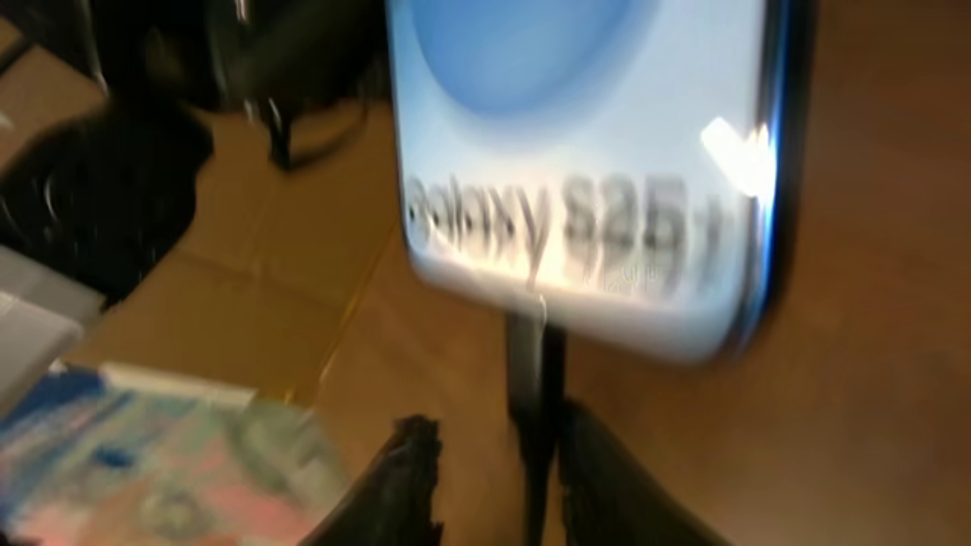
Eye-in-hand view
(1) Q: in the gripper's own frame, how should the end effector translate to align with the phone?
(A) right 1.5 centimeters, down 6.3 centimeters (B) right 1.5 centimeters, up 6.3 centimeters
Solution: B
